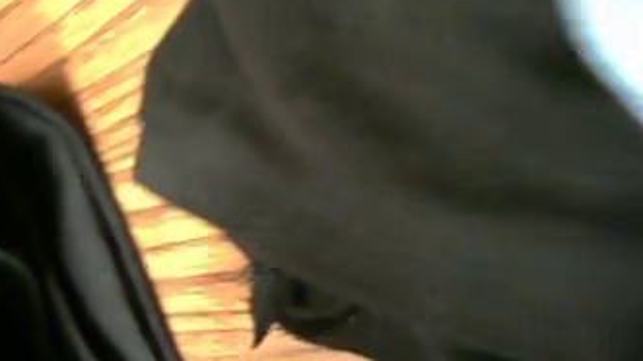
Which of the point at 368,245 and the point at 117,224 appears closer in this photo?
the point at 368,245

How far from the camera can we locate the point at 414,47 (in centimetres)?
9.3

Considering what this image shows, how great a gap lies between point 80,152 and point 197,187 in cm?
4.2

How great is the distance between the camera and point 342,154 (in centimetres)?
10.0

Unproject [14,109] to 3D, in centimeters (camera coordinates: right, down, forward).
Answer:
(-7.5, -1.7, 14.7)

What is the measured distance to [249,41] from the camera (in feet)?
0.34

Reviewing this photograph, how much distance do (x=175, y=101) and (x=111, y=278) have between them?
0.06 m

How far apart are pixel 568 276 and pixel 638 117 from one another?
23mm

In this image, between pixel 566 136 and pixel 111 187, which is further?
pixel 111 187

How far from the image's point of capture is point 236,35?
0.351 ft

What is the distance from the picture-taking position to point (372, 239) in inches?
4.01

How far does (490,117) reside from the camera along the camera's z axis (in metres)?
0.09

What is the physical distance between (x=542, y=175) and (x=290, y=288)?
0.06 metres

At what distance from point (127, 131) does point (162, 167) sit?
0.065 ft

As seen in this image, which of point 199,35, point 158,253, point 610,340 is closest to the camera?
point 610,340

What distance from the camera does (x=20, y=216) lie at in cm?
16.0

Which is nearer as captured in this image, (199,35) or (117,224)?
(199,35)

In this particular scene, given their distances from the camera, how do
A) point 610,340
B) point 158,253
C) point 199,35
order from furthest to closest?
point 158,253, point 199,35, point 610,340

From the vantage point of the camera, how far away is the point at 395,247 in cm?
10.0

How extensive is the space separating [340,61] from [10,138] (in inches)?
3.85

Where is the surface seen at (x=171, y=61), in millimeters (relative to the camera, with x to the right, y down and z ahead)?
(-30, -24, 124)

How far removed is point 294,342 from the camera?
138 millimetres

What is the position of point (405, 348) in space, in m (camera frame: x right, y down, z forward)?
(0.015, 0.031, 0.121)
